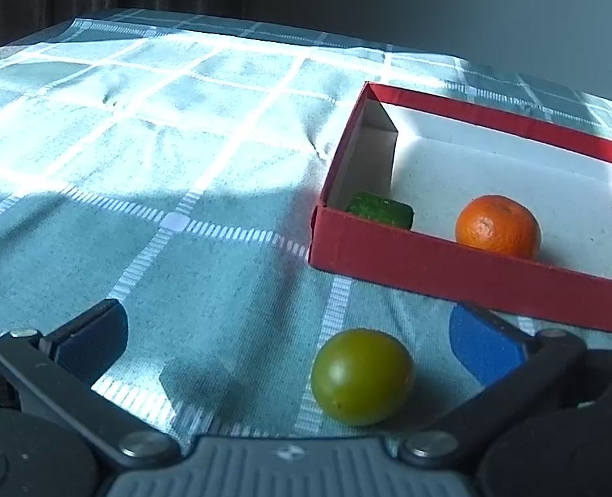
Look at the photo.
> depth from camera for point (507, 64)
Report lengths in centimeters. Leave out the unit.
105.5
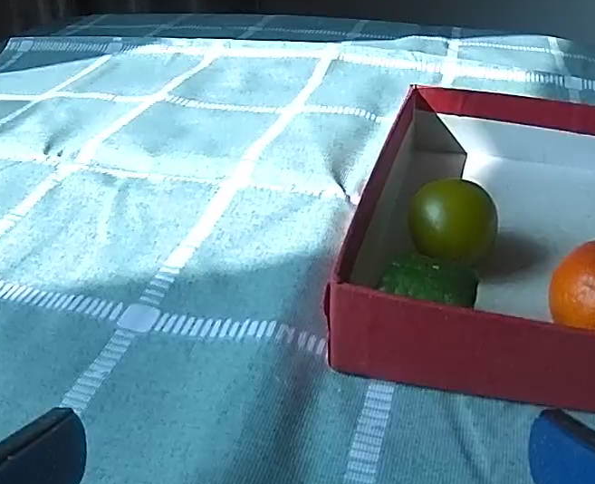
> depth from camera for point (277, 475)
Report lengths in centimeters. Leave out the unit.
17.3
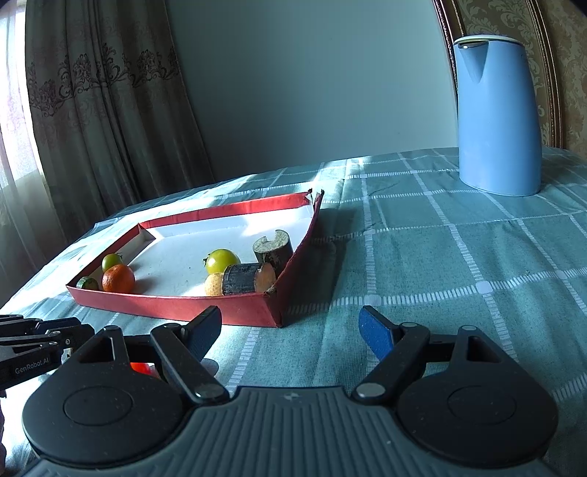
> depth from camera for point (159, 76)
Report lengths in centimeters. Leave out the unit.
107.5
